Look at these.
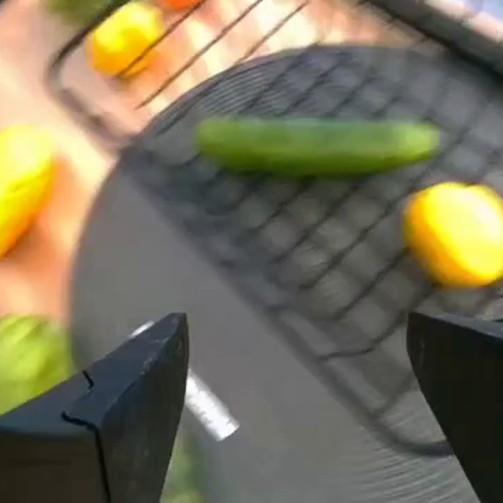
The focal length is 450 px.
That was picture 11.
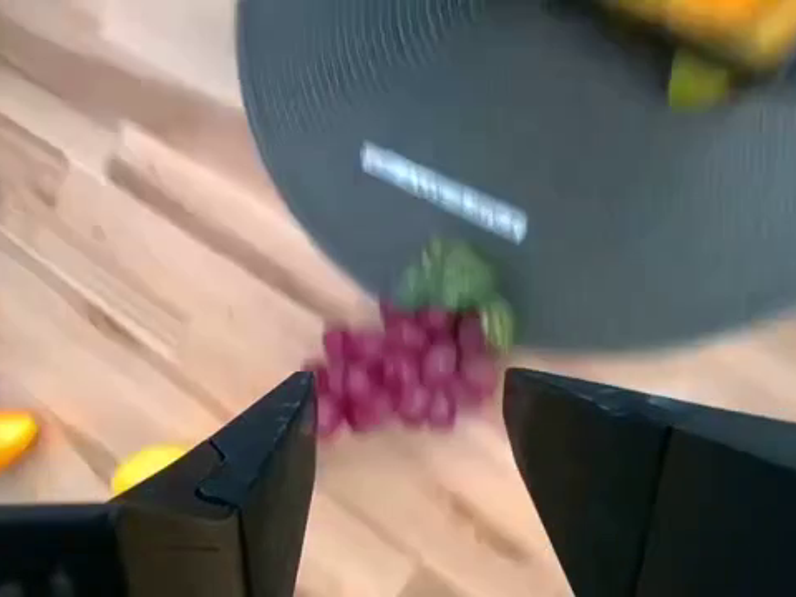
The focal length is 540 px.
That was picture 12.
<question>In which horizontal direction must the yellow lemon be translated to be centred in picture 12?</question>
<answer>right</answer>
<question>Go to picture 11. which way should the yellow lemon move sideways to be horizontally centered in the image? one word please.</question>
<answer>left</answer>
